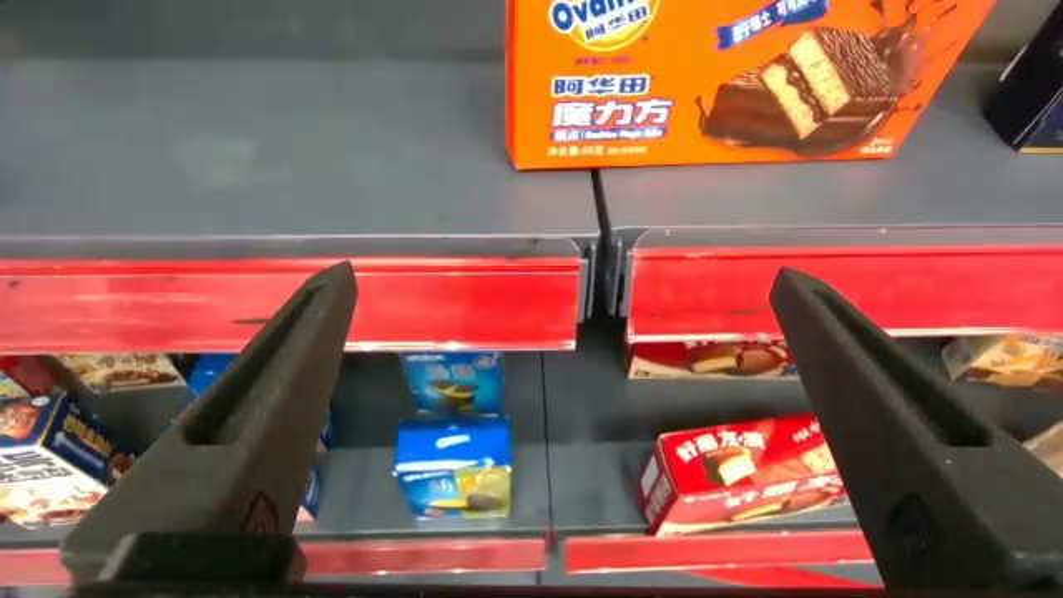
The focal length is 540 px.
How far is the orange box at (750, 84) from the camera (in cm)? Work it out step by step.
Actual span ≈ 17.3 cm
Edge pixels: (507, 84), (939, 84)
Apparent span = 939 − 507 = 432 px
Distance = focal length × actual span / apparent span = 540 × 17.3 / 432 = 21.6 cm
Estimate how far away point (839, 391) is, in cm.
9.6
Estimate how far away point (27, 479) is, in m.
0.470
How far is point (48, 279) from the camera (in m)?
0.209
